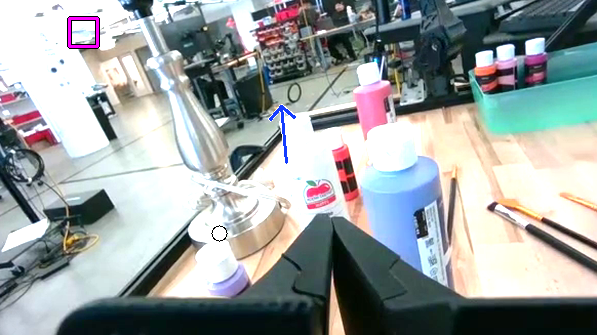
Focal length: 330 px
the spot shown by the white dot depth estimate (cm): 39
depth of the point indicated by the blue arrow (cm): 372
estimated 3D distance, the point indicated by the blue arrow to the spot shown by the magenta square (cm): 286
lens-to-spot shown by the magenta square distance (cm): 429
